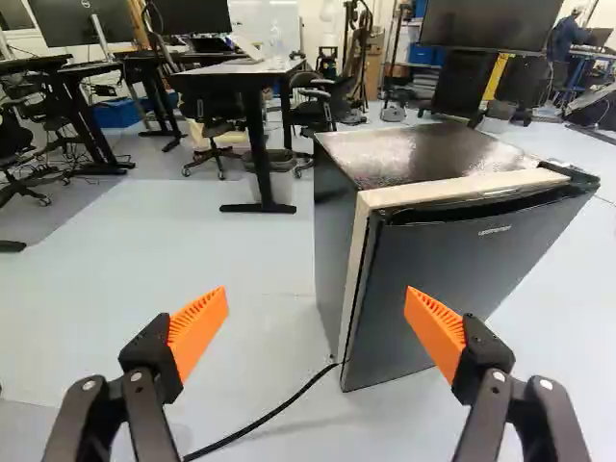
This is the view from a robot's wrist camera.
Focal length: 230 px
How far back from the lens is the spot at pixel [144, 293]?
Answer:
47.2 in
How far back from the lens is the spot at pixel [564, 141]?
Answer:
122.1 in
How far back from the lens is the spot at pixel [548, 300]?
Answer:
46.3 in
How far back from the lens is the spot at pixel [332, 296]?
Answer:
28.7 in
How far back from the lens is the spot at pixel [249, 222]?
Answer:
65.2 in
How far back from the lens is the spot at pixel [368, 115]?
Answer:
160.1 in
